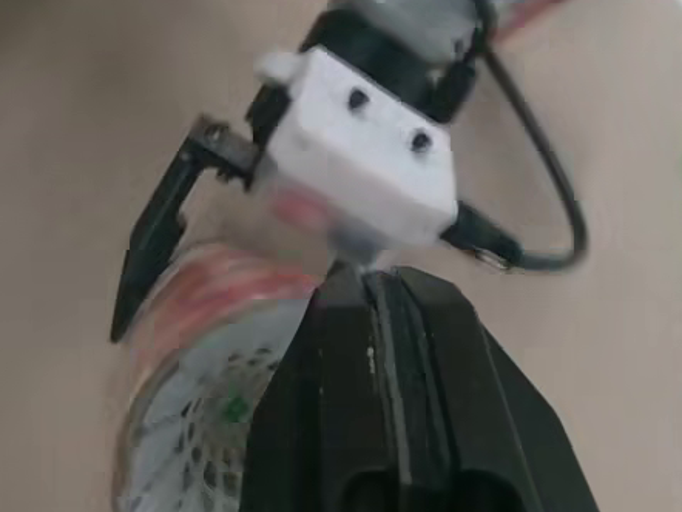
1. 0.3 m: is pixel <337, 117> farther than that from the camera? Answer yes or no.
no
2. I'd like the distance from the camera to pixel <369, 352>. Use meters. Digits only.
0.069
3. whats closer to the camera pixel <374, 91> or pixel <432, 33>
pixel <374, 91>
4. distance pixel <337, 105> and pixel <337, 117>
Use meters. Digits only.
0.004
5. Pixel <465, 47> closer than pixel <386, 181>? Answer yes or no.
no
6. Looking at this photo, what's the depth of pixel <337, 105>? Use meters. Digits only.
0.150
7. What is the Euclidean distance between pixel <465, 47> and pixel <386, 181>? Use meters. Digits only.
0.077
